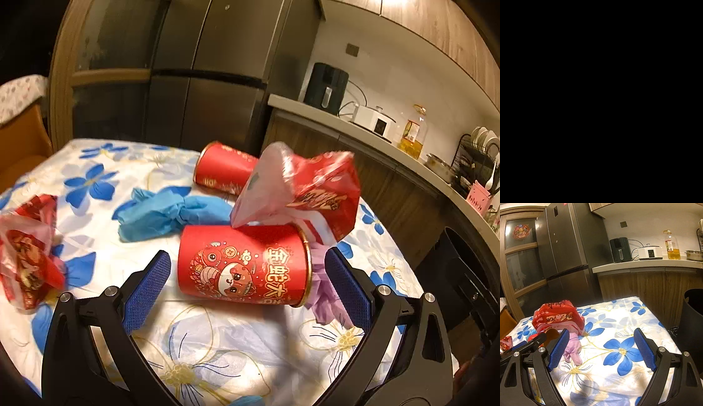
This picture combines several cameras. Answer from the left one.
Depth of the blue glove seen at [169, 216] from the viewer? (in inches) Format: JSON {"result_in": 6}
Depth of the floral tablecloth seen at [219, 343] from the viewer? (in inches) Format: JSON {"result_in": 4}
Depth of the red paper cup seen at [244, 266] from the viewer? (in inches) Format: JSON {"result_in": 4}
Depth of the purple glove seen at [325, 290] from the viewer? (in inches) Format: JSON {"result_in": 6}
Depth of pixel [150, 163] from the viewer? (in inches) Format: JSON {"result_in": 11}
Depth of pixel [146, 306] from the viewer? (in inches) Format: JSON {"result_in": 3}
